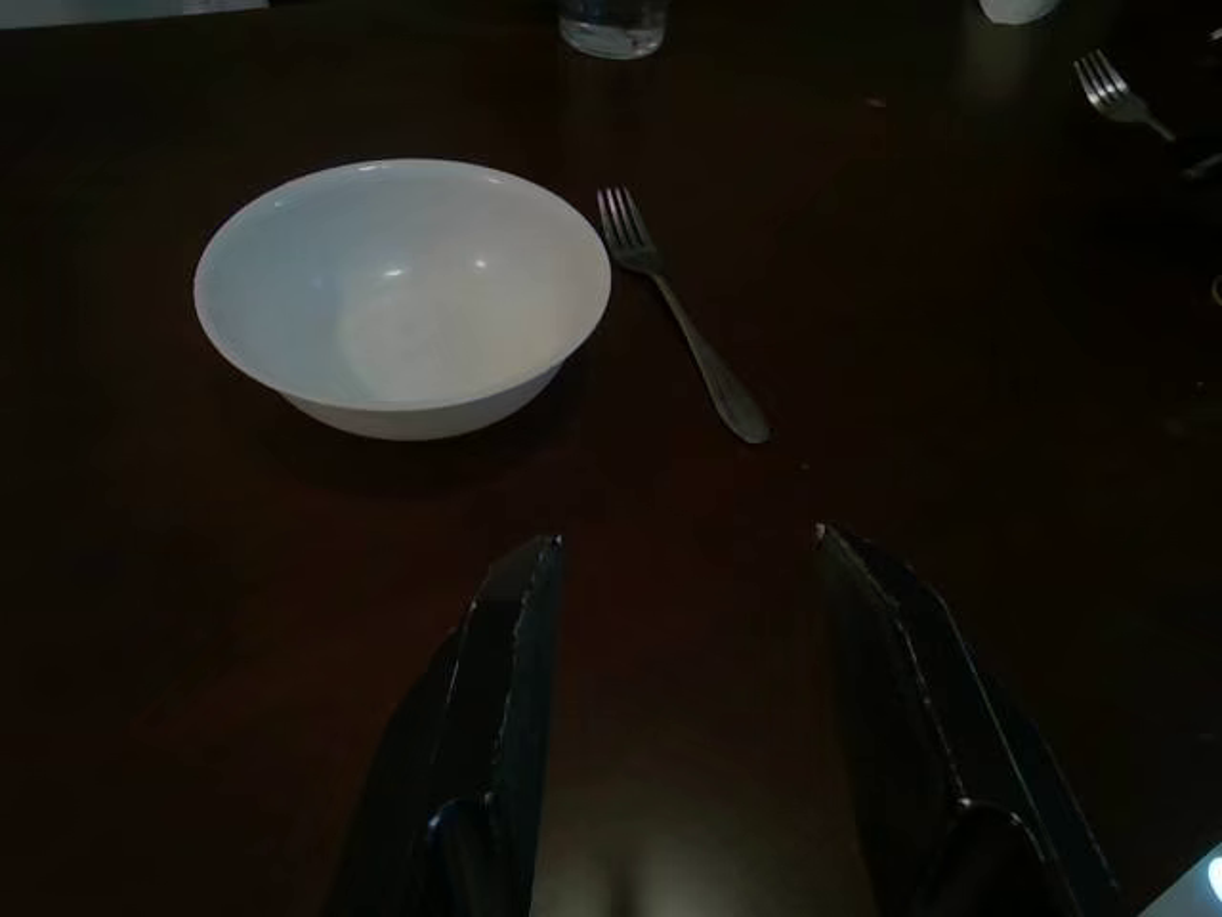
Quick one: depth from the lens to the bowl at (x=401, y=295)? ~13.0 in
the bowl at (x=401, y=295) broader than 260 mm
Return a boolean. false
